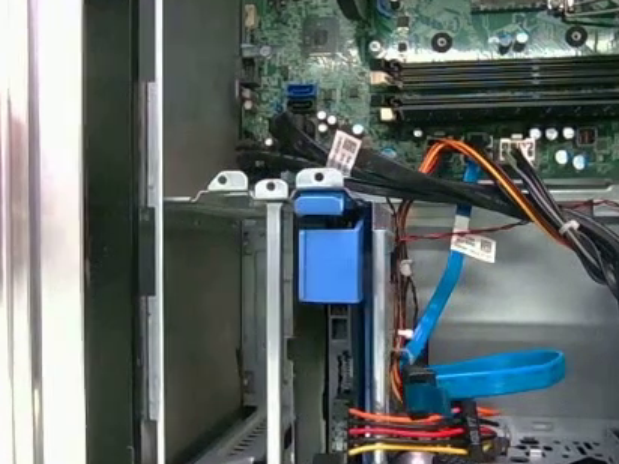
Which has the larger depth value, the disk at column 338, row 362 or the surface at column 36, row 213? The surface at column 36, row 213
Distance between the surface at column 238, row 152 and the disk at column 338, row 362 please 16.8cm
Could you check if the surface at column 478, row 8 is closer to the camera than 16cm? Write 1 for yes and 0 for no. 0
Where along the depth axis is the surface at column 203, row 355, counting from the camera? 30.6cm
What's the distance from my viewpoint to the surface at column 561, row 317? 34.5cm
